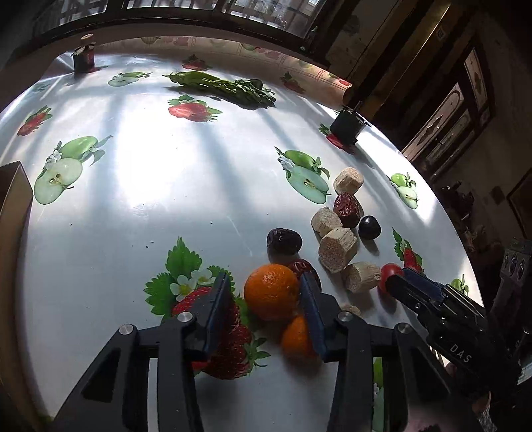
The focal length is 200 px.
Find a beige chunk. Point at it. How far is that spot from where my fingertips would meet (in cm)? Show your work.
Where the fingertips would meet: at (264, 277), depth ≈ 13.1 cm
Beige chunk: at (338, 246), depth ≈ 15.0 cm
Forward = object depth - fingertip depth = 15.0 - 13.1 = 1.9 cm
Right of the fingertips ≈ 5.7 cm
Down from the fingertips ≈ -1.7 cm
Distance = √(forward² + right² + down²) = √(1.9² + 5.7² + (-1.7)²) = 6.2 cm
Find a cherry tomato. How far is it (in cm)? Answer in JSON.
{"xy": [390, 269], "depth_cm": 17.4}
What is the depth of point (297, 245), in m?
0.152
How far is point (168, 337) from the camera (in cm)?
6.4
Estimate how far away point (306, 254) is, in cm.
16.7
